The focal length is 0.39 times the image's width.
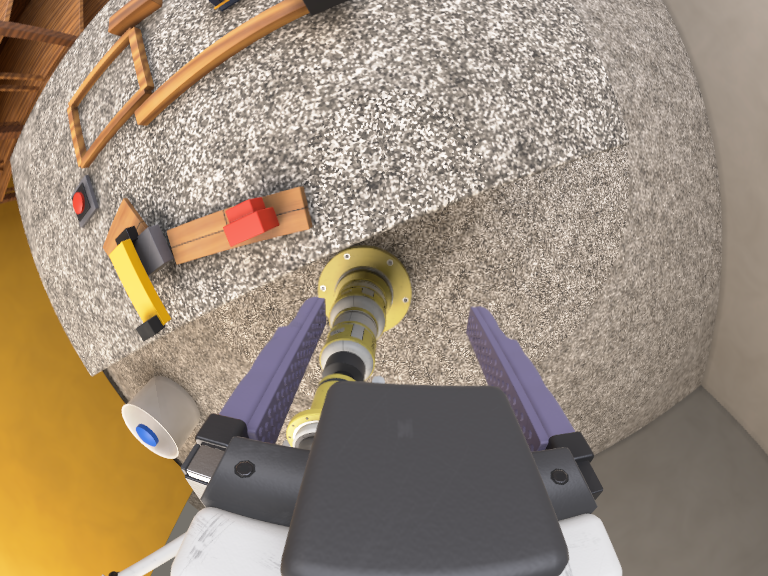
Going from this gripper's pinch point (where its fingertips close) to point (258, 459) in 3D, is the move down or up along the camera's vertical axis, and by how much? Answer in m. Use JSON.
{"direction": "down", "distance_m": 0.021}

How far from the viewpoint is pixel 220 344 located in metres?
1.513

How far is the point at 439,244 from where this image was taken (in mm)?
1283

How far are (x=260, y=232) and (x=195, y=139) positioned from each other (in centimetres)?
26.3

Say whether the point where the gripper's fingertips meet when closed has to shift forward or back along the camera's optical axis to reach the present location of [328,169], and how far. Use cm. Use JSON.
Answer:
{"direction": "forward", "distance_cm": 29.2}

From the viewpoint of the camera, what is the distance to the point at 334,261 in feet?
4.190

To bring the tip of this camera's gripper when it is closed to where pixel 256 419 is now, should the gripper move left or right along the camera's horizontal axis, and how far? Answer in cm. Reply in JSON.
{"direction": "left", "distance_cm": 4.5}

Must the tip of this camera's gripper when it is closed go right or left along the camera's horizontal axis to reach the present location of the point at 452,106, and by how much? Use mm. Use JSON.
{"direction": "right", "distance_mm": 103}

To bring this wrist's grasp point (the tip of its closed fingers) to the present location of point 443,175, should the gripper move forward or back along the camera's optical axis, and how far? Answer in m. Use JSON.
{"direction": "forward", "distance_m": 0.290}

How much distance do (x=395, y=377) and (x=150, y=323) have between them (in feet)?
4.183

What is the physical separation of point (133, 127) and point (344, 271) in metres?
0.986

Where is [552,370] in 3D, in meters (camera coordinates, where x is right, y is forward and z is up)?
(0.976, 1.506, -0.478)

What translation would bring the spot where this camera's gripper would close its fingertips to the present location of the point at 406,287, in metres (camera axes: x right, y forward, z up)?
(0.091, 1.141, 0.018)

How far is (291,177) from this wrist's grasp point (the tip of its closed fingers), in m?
0.394

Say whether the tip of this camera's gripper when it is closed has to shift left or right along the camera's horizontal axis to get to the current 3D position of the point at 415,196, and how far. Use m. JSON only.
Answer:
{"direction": "right", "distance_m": 0.044}

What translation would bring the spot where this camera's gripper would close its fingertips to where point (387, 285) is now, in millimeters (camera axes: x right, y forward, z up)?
(7, 1079, 26)

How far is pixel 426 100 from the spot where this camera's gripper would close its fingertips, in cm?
40.6

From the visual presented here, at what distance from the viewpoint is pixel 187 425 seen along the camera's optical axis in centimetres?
156.4

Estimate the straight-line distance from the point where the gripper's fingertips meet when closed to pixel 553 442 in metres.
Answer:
0.111

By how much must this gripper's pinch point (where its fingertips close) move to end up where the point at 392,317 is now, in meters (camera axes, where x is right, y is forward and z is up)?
(0.031, 1.193, -0.118)
